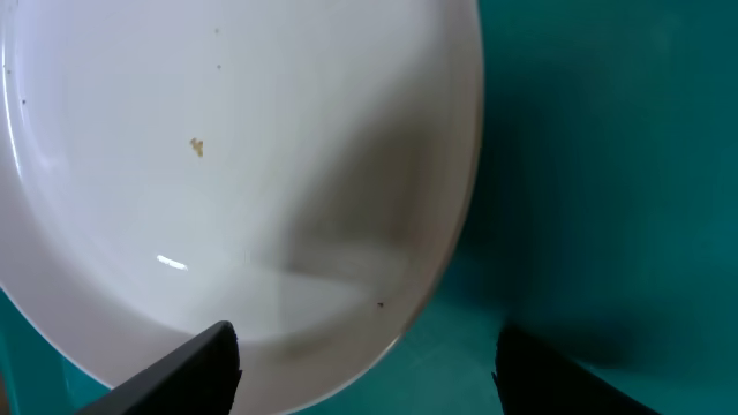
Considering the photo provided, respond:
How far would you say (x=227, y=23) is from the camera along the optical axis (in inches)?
4.26

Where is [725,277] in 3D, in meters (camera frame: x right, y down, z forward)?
(0.083, 0.016, 0.086)

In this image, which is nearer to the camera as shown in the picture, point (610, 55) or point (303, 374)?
point (610, 55)

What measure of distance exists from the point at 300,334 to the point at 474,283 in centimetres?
5.6

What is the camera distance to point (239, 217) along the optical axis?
0.120m

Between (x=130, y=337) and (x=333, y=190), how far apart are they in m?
0.094

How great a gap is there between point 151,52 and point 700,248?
161 millimetres

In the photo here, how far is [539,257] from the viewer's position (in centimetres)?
9.7

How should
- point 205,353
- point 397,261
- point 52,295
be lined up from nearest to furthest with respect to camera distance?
point 205,353
point 397,261
point 52,295

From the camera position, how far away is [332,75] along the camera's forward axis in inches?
4.00

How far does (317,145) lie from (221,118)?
0.033 meters

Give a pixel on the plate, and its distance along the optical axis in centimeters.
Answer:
[230,173], 11.8 centimeters

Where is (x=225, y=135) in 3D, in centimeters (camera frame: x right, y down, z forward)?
(-4.4, -2.2, 11.6)

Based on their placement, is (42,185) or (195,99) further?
(42,185)

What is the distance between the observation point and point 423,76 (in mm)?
94

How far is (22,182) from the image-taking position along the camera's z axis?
140 mm

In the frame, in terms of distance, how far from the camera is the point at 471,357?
4.21 inches

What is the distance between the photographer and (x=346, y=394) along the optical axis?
0.122 m
